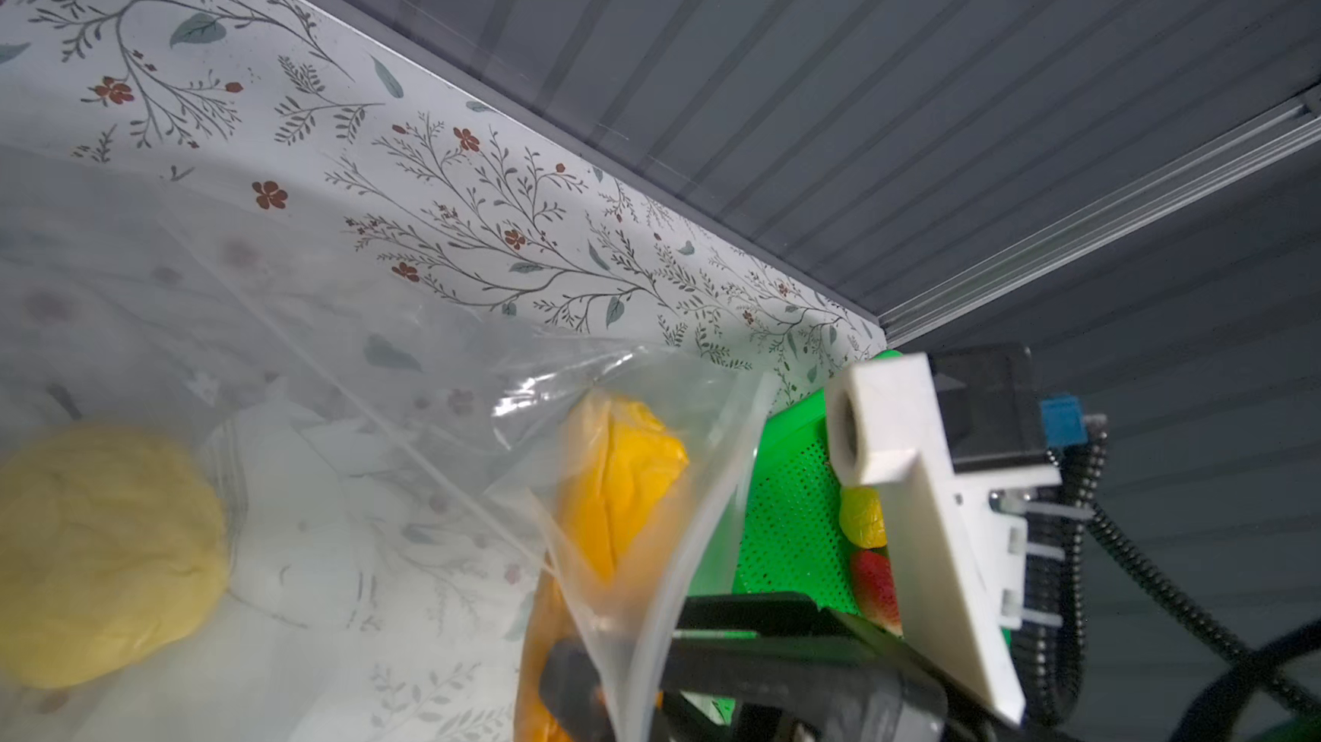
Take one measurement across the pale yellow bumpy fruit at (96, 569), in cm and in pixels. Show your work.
Physical size ≈ 8.3 cm
Edges: (34, 444), (141, 658)
Size in the image = sqrt((141 - 34)^2 + (658 - 444)^2) = 239 px
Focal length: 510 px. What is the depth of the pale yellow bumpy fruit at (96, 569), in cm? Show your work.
Depth = focal length * physical size / size in the image = 510 * 8.3 / 239 = 17.7 cm
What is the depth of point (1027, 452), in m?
0.125
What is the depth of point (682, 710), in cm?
17.0
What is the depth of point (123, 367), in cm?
21.9
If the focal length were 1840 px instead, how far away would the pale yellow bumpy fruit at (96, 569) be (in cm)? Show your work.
Depth = focal length * physical size / size in the image = 1840 * 8.3 / 239 = 63.9 cm
